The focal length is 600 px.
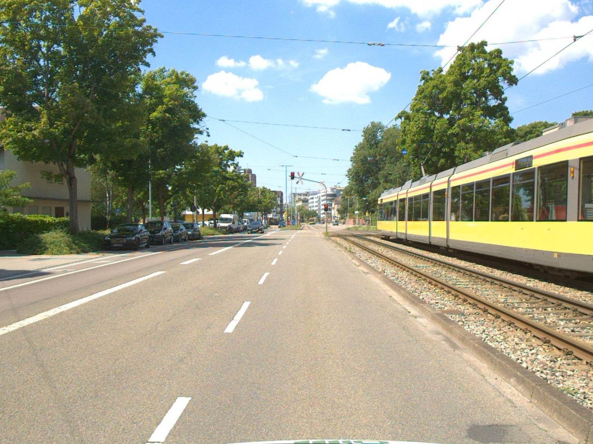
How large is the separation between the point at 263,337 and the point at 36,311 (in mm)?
4403

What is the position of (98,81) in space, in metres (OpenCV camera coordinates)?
(-11.25, -7.61, 34.23)

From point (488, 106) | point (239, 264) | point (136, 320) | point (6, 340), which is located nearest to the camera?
point (6, 340)

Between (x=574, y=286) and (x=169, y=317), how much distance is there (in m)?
8.93

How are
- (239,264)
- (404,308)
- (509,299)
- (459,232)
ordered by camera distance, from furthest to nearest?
(459,232), (239,264), (509,299), (404,308)

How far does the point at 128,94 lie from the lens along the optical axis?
3582 centimetres

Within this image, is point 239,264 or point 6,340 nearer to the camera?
point 6,340

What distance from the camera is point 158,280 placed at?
14.9 metres

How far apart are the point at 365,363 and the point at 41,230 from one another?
35400mm

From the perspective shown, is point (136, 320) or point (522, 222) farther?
point (522, 222)

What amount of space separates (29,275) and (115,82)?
16755 mm

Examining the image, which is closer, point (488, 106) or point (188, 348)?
point (188, 348)

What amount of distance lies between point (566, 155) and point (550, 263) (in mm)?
2411

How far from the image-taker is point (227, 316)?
9304mm

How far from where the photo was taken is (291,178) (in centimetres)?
6398

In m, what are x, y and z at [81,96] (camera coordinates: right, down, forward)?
(-11.39, -6.34, 31.91)

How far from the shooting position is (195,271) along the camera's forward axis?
17586 mm

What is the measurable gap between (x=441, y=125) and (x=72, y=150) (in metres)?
31.1

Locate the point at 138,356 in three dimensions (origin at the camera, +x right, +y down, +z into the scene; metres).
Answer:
(-1.74, 1.42, 6.65)

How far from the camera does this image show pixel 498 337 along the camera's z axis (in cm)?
753

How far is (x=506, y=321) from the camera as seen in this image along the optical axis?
898 centimetres

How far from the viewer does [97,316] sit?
9384 mm

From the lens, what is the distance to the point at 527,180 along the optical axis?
1515 centimetres
